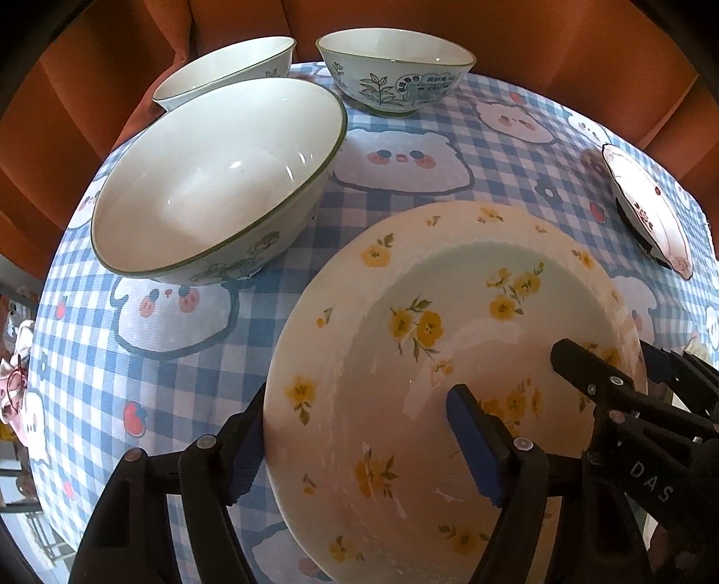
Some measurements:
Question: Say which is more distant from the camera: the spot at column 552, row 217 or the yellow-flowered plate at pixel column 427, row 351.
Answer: the spot at column 552, row 217

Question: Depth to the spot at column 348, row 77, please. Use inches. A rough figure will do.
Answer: 6 in

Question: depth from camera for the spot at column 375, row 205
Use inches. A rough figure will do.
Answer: 6 in

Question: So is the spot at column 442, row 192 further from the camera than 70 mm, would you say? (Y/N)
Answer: Y

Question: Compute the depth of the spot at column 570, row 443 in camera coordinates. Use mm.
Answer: 108 mm

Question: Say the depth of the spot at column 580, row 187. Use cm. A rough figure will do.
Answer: 18 cm

